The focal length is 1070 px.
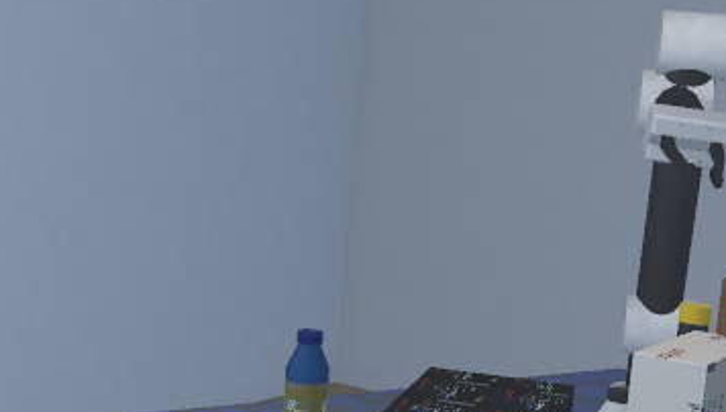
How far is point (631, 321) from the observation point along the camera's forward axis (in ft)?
4.835

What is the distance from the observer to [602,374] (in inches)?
69.43

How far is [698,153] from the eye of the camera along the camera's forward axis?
1.291m

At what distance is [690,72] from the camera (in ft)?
4.585
